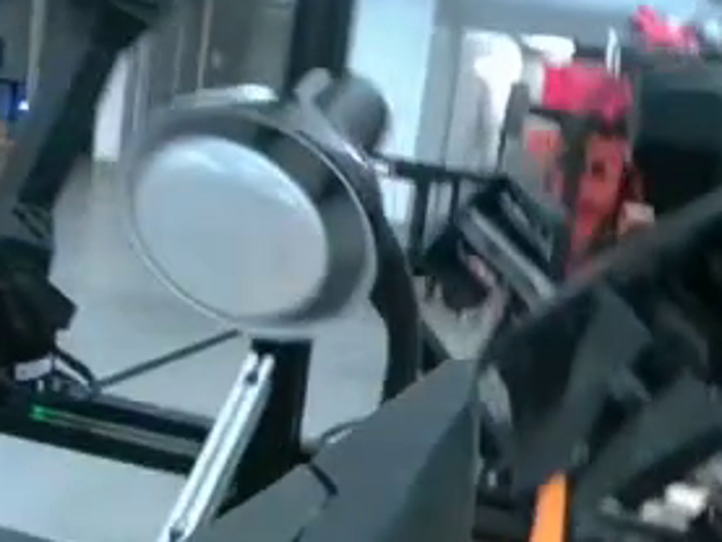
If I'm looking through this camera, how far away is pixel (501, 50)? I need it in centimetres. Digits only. 465.1
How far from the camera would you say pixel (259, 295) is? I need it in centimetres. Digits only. 41.8
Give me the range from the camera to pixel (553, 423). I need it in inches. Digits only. 10.4
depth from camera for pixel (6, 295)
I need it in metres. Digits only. 0.723
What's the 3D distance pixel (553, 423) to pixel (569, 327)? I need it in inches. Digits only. 1.5
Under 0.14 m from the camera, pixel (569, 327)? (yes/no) no
